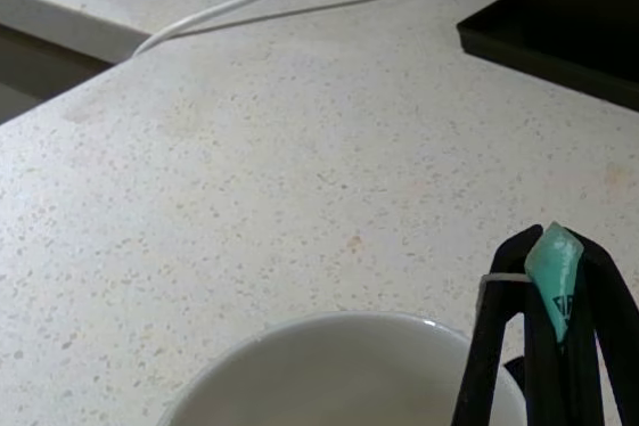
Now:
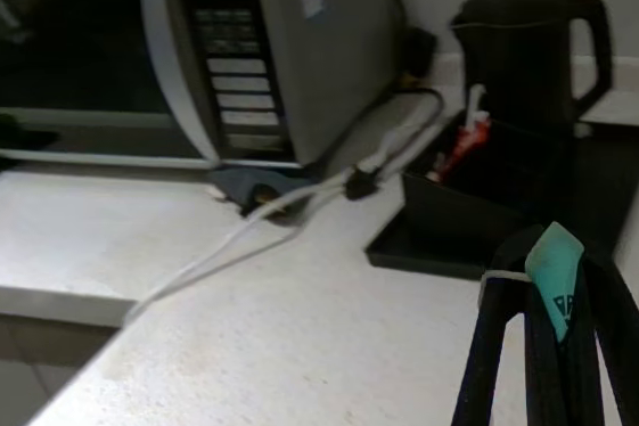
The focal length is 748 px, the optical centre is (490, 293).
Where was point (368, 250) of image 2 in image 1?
[464, 26]
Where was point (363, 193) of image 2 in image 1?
out of view
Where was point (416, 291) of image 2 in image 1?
[514, 95]
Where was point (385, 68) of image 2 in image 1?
out of view
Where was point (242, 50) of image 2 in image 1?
out of view
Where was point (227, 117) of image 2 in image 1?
out of view
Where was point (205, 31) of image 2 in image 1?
out of view
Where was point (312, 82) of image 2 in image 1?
out of view
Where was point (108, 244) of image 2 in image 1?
out of view
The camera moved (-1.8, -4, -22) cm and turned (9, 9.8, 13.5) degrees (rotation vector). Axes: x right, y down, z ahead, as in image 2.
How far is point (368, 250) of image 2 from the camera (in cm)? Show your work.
Same point in image 1: (464, 26)
Lens distortion: small
Without the rotation = (464, 26) rotated by (-9, -9.8, -13.5) degrees = (291, 174)
Disparity in x = 291 - 368 = -77 px
Pixels from centre = 291 - 490 = -199 px
Depth = (focal length · move right - pixels from centre · move ahead) / disparity = (748 · (-1.8) - (-199) · (-22)) / (-77) = (-1346.4 - 4378) / (-77) = -5724.4 / (-77) = 74.3 cm
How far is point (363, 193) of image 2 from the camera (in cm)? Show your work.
Same point in image 1: out of view, so can't triangulate
Depth by eye ≈ 86.0 cm
